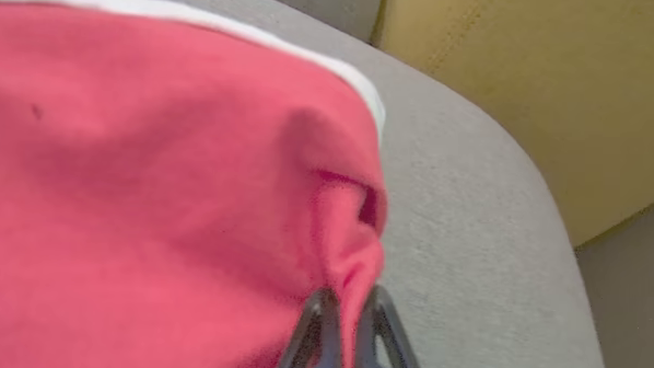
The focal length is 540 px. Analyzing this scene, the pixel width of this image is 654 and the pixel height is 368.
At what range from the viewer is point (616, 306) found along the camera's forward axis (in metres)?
0.515

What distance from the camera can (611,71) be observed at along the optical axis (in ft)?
1.255

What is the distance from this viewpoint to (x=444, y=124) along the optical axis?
311 mm

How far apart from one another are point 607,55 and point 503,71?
68 mm

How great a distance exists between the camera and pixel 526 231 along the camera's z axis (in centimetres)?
29.3

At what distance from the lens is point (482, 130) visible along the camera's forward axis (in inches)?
13.19

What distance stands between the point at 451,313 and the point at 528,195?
12.9 cm

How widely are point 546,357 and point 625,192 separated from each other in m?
0.313

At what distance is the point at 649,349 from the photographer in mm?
471

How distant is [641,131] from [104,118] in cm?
41.0

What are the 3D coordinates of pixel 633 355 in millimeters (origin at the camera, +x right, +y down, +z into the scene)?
(290, 161, 483)

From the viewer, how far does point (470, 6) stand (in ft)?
1.255

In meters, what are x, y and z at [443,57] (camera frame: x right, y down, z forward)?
(0.085, -0.091, 0.408)

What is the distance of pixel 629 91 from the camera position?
39.6 cm

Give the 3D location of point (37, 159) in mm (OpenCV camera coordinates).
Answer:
(-83, -7, 157)

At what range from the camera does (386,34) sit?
0.445 m
